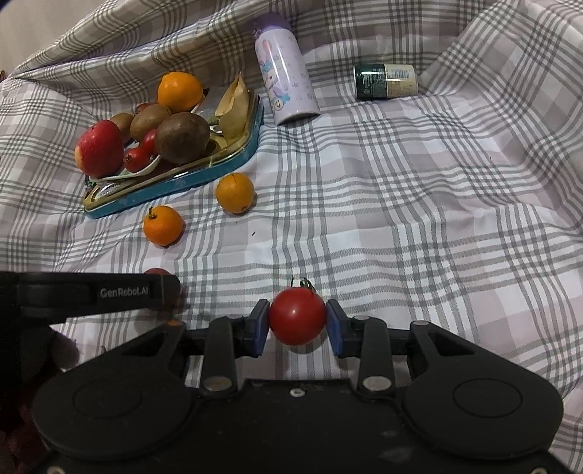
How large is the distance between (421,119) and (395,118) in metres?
0.033

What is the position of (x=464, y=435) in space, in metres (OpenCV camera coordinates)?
(0.032, 0.038, 0.035)

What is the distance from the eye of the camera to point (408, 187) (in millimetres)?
242

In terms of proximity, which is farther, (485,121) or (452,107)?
(452,107)

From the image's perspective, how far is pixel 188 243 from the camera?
0.263 metres

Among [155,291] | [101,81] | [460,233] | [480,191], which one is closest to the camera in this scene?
[155,291]

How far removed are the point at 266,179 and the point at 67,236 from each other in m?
0.359

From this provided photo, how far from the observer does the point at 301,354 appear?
17.7cm

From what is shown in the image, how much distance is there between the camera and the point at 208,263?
0.779ft

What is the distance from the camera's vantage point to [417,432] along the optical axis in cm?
4.0

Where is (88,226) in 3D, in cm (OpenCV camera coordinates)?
(-32.9, -2.3, 33.2)

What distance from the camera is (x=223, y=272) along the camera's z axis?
0.754 ft

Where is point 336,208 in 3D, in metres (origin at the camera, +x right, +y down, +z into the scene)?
(0.035, -0.029, 0.246)

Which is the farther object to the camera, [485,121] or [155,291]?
[485,121]

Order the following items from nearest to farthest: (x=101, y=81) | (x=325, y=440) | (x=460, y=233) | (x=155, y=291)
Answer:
(x=325, y=440)
(x=155, y=291)
(x=460, y=233)
(x=101, y=81)

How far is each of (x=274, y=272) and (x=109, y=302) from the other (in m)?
0.135

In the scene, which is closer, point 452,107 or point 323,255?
point 323,255

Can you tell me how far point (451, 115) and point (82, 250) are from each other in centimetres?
55.7

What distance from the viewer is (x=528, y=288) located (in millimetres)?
155

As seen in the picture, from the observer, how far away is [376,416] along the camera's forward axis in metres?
0.047

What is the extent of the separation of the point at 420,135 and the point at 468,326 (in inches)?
8.89

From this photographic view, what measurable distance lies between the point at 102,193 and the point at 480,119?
50.6 cm

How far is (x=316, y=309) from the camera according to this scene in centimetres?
13.4
